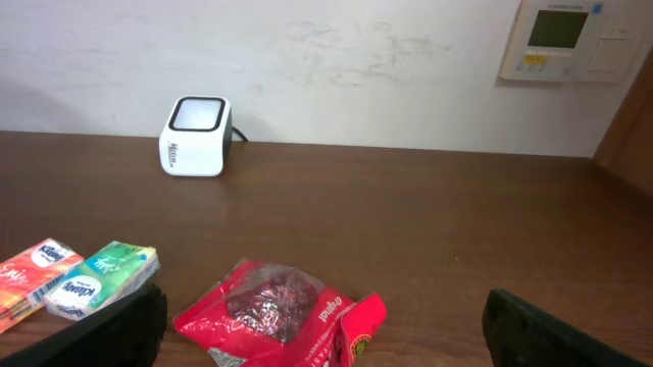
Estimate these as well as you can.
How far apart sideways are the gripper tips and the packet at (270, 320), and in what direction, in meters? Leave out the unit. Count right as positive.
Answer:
-0.040
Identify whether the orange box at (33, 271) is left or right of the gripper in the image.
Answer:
left
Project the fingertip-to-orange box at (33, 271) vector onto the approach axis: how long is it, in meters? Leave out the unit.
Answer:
0.150
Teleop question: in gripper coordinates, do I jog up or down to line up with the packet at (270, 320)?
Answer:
down
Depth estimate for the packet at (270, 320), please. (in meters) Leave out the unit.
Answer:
0.247
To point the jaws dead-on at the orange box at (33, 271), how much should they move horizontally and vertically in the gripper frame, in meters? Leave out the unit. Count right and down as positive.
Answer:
[-0.250, 0.115]
